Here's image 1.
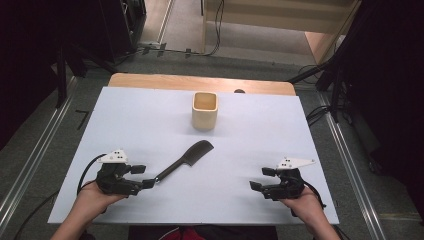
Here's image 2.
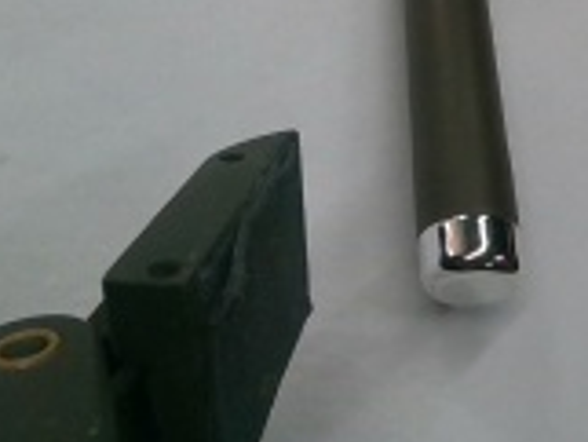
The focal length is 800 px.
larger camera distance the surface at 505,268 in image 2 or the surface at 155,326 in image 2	the surface at 505,268 in image 2
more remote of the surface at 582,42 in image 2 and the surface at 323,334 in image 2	the surface at 582,42 in image 2
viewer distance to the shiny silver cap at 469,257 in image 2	13.7 cm
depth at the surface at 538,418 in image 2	14.4 cm
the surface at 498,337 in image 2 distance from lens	15.0 cm
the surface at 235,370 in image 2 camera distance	8.0 cm
